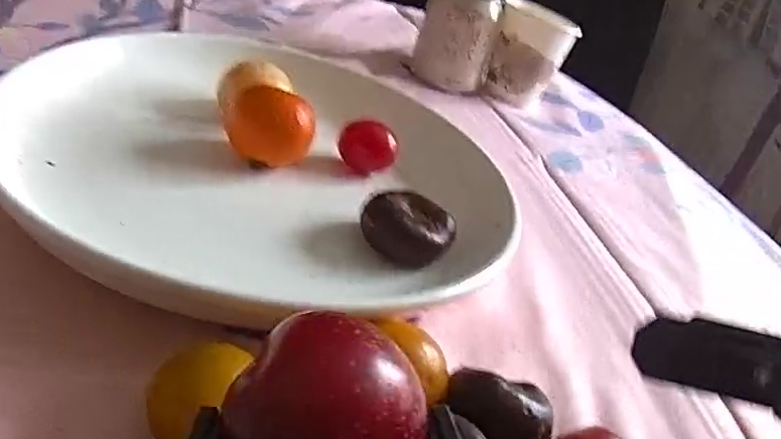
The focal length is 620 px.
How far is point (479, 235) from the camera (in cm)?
27.8
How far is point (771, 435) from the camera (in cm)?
24.5
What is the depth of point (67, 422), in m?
0.17
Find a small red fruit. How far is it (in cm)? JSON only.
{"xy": [368, 144], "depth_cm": 31.5}
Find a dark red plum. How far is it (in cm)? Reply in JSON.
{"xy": [326, 416], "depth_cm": 9.8}
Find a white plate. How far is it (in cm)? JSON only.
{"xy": [89, 192], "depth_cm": 25.5}
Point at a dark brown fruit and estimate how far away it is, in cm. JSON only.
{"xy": [408, 228], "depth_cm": 25.7}
